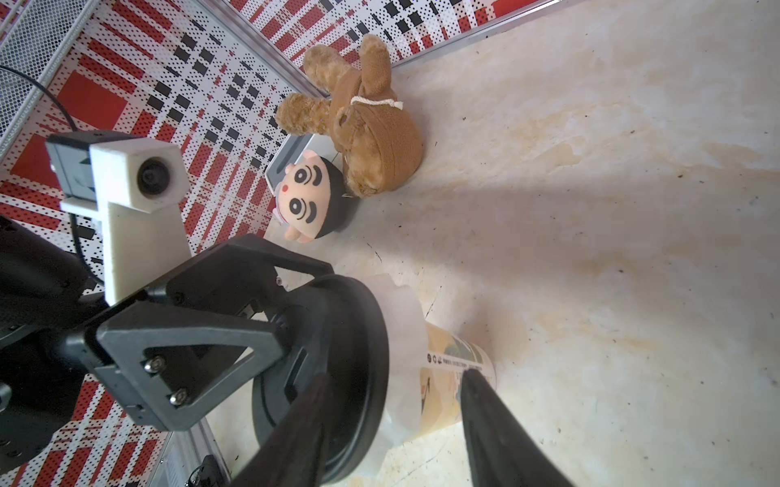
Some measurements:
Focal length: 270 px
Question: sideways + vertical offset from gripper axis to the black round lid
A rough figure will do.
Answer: The alignment correction needed for the black round lid in the tool frame is 3 centimeters to the left and 0 centimeters up.

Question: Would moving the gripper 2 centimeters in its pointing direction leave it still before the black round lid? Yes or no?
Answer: Yes

